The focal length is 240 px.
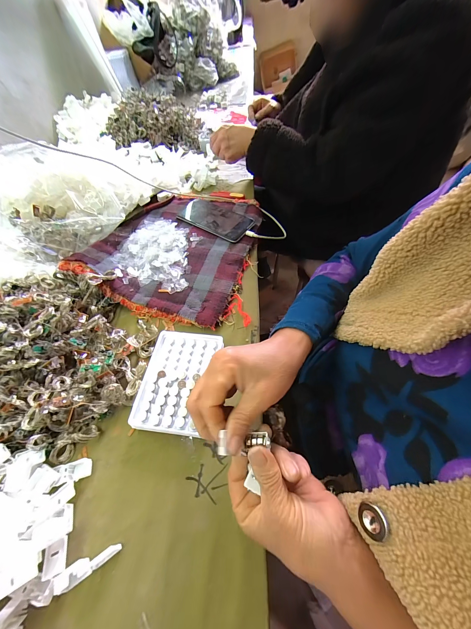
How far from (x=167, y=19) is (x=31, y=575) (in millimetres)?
1857

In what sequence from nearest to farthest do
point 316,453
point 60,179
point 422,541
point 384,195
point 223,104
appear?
point 422,541 → point 316,453 → point 60,179 → point 384,195 → point 223,104

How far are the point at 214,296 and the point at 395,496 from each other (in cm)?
31.4

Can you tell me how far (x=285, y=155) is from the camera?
544mm

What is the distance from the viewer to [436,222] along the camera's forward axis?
0.198 metres

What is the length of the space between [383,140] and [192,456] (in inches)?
26.21

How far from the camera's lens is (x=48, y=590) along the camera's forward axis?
22.0 cm

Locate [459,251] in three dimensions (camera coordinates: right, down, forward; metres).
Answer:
(0.176, -0.050, 0.193)

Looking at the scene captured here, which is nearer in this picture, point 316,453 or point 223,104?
point 316,453

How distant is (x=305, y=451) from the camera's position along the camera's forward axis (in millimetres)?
364

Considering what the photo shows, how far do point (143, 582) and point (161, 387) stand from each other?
0.586 feet

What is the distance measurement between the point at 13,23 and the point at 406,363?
47.53 inches

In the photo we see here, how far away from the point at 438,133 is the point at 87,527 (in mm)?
905

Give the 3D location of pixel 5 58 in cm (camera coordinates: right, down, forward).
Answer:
(-62.2, -68.9, 66.1)

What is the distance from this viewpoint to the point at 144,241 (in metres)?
0.472

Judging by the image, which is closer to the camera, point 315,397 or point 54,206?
point 315,397

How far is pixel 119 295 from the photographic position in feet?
1.325

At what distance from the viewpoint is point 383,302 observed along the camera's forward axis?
0.256m

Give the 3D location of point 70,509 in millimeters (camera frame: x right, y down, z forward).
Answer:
(-176, 208, 261)

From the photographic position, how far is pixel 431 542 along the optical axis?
163 millimetres

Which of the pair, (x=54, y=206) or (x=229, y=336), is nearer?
(x=229, y=336)

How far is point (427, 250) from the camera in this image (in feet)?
0.701

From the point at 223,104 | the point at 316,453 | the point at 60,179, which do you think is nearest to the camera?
the point at 316,453
